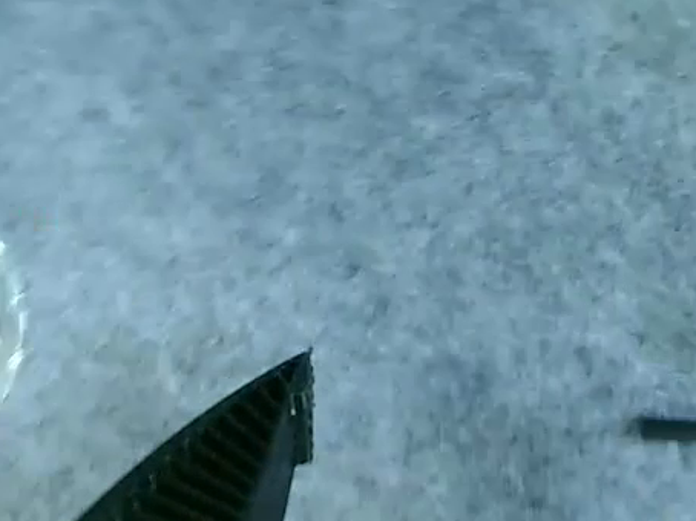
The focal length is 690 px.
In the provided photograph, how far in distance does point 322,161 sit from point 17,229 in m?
0.081

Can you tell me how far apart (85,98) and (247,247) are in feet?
0.184

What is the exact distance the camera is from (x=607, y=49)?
15.2cm

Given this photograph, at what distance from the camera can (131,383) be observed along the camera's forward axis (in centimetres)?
17.1

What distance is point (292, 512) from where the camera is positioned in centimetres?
16.3

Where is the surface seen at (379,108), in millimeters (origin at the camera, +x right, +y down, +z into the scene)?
(7, -35, 161)

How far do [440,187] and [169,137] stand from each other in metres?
0.067

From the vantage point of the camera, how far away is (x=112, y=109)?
17.4 cm

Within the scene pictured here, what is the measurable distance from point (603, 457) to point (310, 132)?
0.098m

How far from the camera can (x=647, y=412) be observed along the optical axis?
0.147 m

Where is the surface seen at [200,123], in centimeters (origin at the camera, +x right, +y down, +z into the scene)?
(-3.6, -3.3, 17.0)

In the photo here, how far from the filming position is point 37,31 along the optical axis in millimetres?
177

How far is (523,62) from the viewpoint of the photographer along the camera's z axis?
0.155 meters

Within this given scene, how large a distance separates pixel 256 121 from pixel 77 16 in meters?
0.054

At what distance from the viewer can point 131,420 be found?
171mm

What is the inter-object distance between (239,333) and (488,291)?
0.059m

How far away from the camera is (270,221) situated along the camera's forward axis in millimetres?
166

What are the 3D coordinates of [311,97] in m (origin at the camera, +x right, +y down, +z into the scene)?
(-0.008, -0.038, 0.164)
